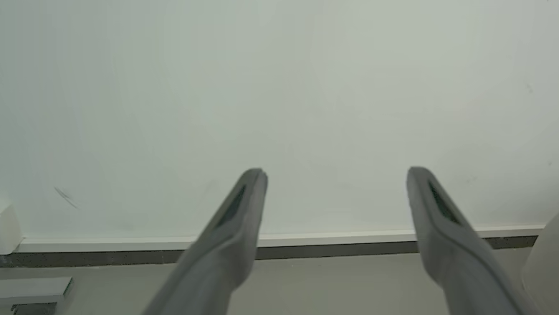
Camera-wise, point (267, 41) or point (358, 185), which is closer?
Point (267, 41)
Camera-wise, point (65, 22) or point (448, 118), which is closer?
Point (65, 22)
45cm: is point (453, 78) farther than that from the camera? Reply YES or NO.
YES
